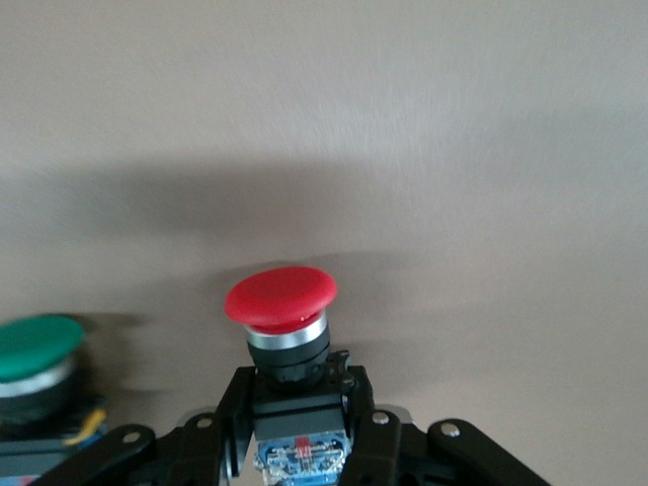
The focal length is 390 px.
Is it untrue that the green button at column 34, row 343 is not left of the red button at column 277, row 301?
yes
Which side edge of the image does the red button at column 277, row 301 manage to be nearer to than the green button at column 34, row 343, left or right?
right
